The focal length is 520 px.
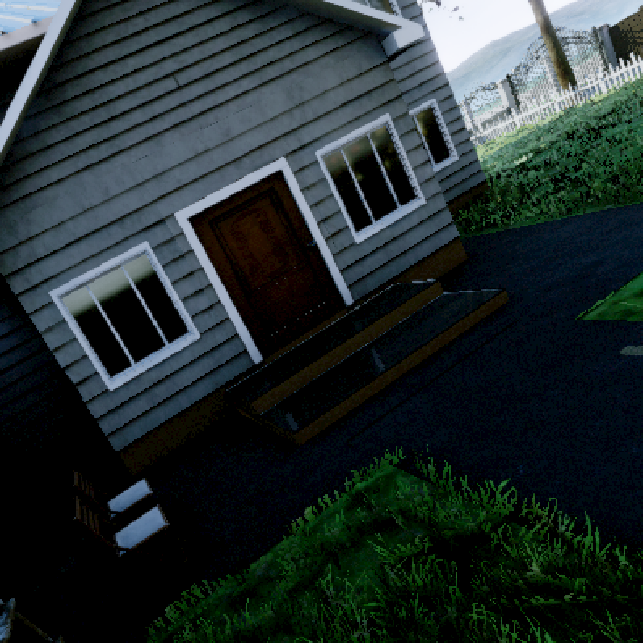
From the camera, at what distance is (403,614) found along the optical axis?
104 inches

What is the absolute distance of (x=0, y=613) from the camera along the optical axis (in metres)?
2.03

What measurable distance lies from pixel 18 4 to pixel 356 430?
11131 mm

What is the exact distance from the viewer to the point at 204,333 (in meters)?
6.67

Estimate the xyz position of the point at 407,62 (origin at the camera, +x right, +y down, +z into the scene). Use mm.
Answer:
(1699, -5406, 11733)

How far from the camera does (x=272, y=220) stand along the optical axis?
23.6 feet

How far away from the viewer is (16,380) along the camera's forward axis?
8.14m

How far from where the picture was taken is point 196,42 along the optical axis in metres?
6.63

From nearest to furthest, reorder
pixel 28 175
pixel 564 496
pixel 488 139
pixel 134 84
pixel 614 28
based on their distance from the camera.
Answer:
1. pixel 564 496
2. pixel 28 175
3. pixel 134 84
4. pixel 488 139
5. pixel 614 28

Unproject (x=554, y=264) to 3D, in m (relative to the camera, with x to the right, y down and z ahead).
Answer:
(2.73, -0.65, 6.80)

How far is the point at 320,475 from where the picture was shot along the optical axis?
14.5 feet

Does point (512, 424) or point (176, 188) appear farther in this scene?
point (176, 188)

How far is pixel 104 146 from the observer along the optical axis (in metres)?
6.11

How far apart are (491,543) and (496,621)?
20.4 inches

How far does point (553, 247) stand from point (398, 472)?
15.2 ft

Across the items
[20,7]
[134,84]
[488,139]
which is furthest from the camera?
[488,139]

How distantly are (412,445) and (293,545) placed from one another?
4.29 ft

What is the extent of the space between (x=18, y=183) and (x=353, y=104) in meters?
4.61

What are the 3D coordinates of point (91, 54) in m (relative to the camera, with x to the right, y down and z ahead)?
(-2.76, -3.17, 6.05)

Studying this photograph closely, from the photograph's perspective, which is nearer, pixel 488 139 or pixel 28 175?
pixel 28 175

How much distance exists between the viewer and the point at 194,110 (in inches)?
261

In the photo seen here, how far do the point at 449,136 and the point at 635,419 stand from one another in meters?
9.87

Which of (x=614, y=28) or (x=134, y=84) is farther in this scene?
(x=614, y=28)
